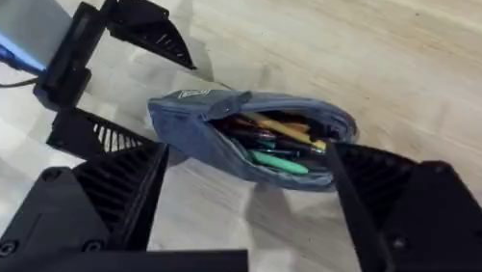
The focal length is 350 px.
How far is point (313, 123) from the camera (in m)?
0.386
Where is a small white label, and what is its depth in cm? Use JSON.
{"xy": [201, 92], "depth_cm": 40.1}
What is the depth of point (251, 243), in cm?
40.5
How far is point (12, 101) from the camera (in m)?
0.513
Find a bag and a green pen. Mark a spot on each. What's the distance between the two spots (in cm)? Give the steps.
Bag: pixel (186, 113), depth ~ 36.0 cm
Green pen: pixel (267, 159), depth ~ 37.6 cm
Offset in the image plane ~ 9.8 cm
Depth offset = 37.6 - 36.0 = 1.6 cm
Straight-line distance = sqrt(offset in the image plane**2 + depth offset**2) = sqrt(9.8**2 + 1.6**2) = 9.9 cm
